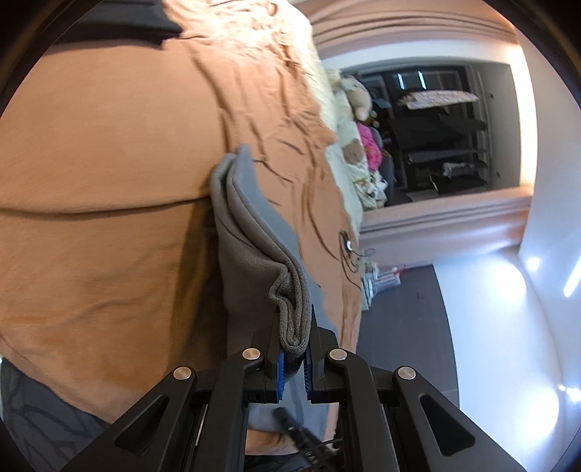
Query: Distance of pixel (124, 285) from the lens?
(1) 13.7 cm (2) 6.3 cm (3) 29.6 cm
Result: (1) 13.7 cm
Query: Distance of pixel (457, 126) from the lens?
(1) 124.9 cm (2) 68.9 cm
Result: (1) 124.9 cm
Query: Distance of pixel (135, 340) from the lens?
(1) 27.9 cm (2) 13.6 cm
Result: (2) 13.6 cm
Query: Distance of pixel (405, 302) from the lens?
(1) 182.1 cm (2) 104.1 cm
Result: (1) 182.1 cm
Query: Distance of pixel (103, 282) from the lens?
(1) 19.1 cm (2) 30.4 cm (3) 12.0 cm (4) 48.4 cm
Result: (3) 12.0 cm
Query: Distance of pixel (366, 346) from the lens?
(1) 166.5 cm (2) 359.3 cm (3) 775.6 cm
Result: (1) 166.5 cm
